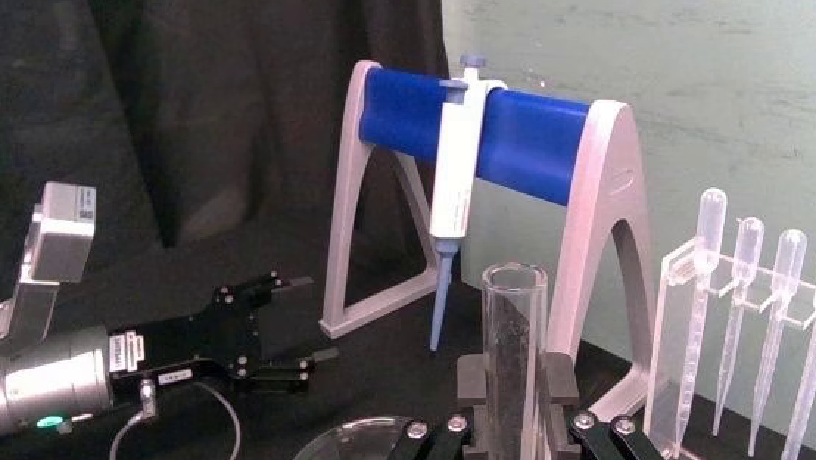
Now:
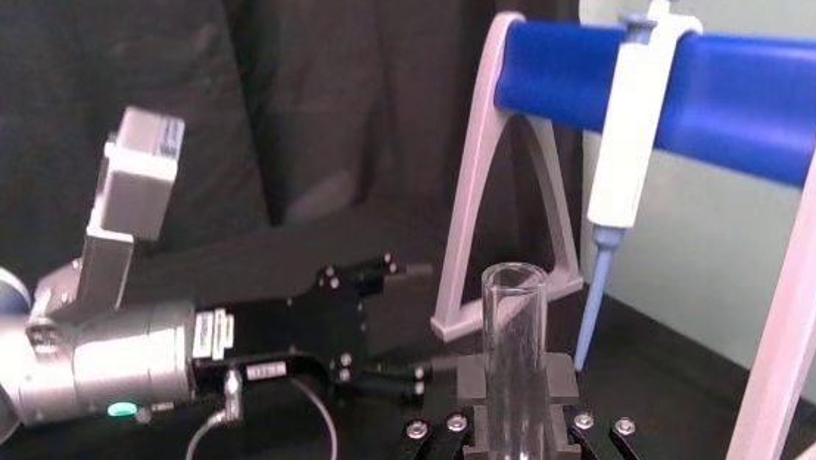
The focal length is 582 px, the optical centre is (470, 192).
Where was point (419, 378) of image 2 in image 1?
[303, 368]
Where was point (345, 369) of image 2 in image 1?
[242, 367]
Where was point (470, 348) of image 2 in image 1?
[351, 342]
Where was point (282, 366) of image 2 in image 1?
[188, 371]
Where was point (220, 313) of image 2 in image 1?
[130, 334]
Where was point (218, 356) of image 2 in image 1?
[132, 368]
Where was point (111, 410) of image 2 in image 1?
[40, 423]
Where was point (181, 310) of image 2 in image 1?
[97, 334]
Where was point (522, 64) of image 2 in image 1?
[379, 105]
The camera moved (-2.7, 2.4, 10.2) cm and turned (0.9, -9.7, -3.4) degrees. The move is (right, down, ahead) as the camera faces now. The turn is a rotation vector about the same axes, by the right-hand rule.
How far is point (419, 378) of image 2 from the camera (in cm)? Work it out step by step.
Match in image 1: (303, 368)
Lens distortion: small
Without the rotation = (303, 368) rotated by (-0.9, 9.7, 3.4) degrees = (395, 365)
Disparity in x = 395 - 419 = -24 px
Pixels from centre = 395 - 470 = -75 px
Depth = (focal length · move right - pixels from centre · move ahead) / disparity = (582 · (-2.7) - (-75) · 10.2) / (-24) = (-1571.4 - (-765)) / (-24) = -806.4 / (-24) = 33.6 cm
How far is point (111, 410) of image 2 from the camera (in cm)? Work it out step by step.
Match in image 1: (40, 423)
Lens distortion: small
Without the rotation = (40, 423) rotated by (-0.9, 9.7, 3.4) degrees = (163, 389)
Disparity in x = 163 - 111 = 52 px
Pixels from centre = 163 - 470 = -307 px
Depth = (focal length · move right - pixels from centre · move ahead) / disparity = (582 · (-2.7) - (-307) · 10.2) / 52 = (-1571.4 - (-3131.4)) / 52 = 1560 / 52 = 30.0 cm
